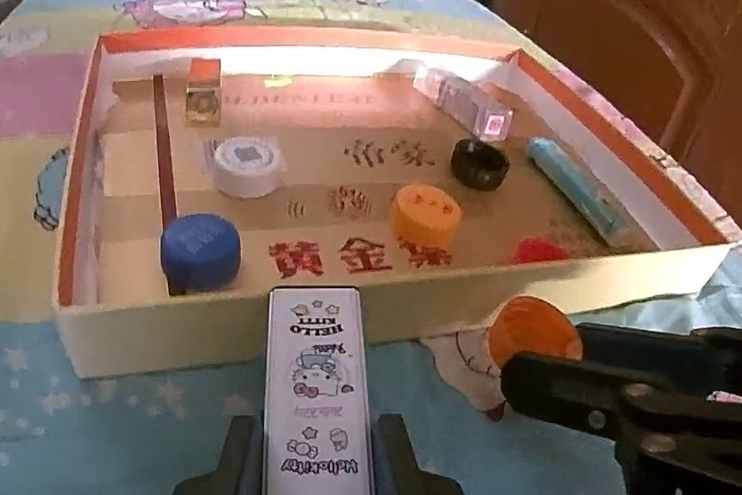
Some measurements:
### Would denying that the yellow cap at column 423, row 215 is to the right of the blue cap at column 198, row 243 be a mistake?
Yes.

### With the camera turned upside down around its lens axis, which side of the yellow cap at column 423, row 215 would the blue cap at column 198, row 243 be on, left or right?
Right.

